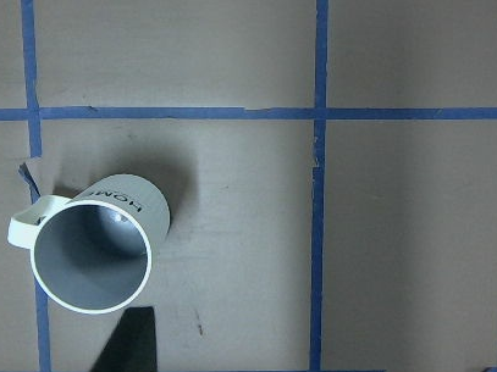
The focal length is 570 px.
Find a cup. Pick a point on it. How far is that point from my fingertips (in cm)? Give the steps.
Where the fingertips would meet: pixel (324, 321), depth: about 16.0 cm
Cup: pixel (90, 243), depth: about 48.1 cm
Ahead = object depth - fingertip depth = 48.1 - 16.0 = 32.1 cm
Right of the fingertips: about -17.3 cm
Down from the fingertips: about 4.9 cm
Straight-line distance = sqrt(ahead^2 + right^2 + down^2) = sqrt(32.1^2 + (-17.3)^2 + 4.9^2) = 36.8 cm
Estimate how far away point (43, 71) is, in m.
0.471
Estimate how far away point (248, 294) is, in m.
0.500
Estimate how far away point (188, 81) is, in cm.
47.5
